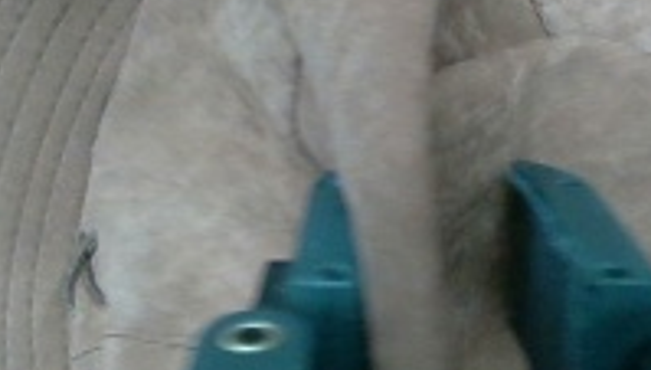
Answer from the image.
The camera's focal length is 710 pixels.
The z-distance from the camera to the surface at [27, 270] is 19.2cm.
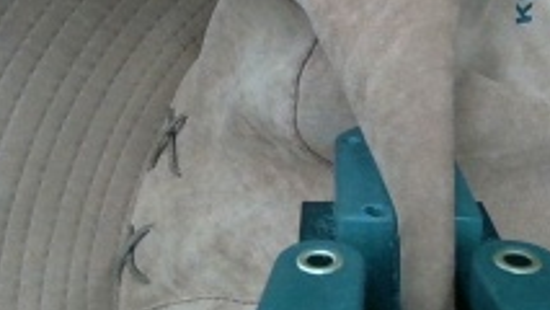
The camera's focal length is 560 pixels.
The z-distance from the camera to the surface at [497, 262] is 7.2cm.
